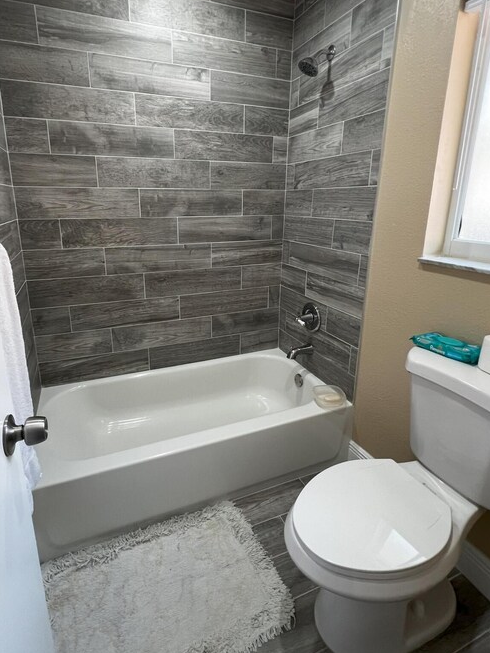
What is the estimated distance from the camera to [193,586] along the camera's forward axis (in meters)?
1.40

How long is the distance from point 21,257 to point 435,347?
1.90 m

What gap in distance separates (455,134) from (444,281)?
1.79 feet

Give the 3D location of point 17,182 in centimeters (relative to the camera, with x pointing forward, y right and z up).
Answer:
(158, -113, 72)

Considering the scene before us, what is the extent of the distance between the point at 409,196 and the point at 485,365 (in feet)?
2.25

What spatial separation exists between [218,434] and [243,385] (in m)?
0.84

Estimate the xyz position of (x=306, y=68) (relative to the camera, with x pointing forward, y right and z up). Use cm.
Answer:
(162, 30, 128)

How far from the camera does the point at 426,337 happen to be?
1.37 meters

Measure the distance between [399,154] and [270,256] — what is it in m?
1.02

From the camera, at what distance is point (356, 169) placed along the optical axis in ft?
5.29

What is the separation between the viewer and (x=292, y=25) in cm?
187

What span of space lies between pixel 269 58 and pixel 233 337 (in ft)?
5.60

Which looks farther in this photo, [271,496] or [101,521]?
[271,496]

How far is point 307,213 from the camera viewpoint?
2.00m

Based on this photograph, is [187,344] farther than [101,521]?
Yes

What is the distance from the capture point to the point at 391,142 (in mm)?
1431

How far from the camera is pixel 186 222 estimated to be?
199 centimetres

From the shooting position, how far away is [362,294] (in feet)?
5.60

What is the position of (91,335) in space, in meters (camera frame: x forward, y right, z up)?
(1.99, -0.90, -0.04)

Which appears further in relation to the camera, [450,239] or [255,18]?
[255,18]

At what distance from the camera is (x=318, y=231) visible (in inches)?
76.0
